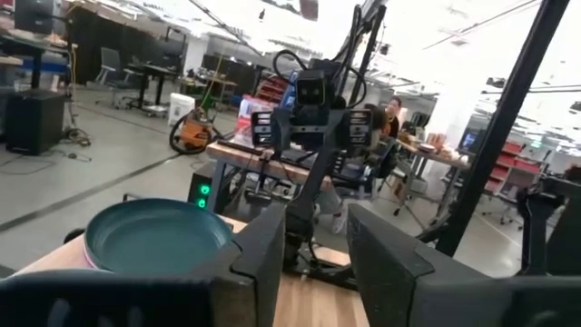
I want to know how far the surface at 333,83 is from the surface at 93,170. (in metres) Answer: 3.44 m
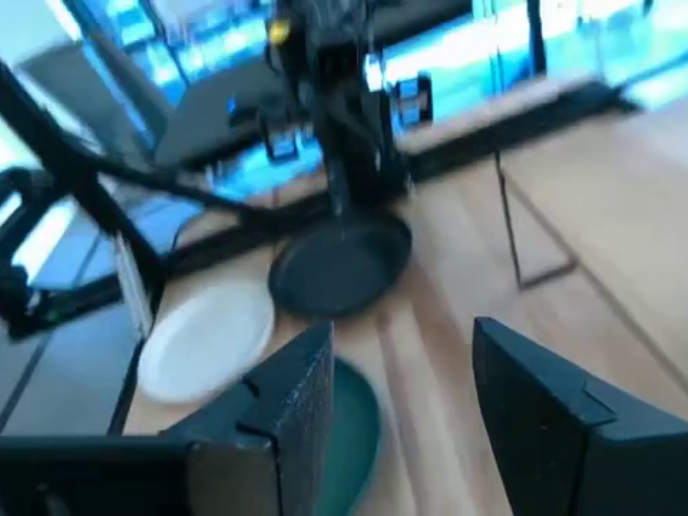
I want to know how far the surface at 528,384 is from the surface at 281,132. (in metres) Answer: 0.43 m
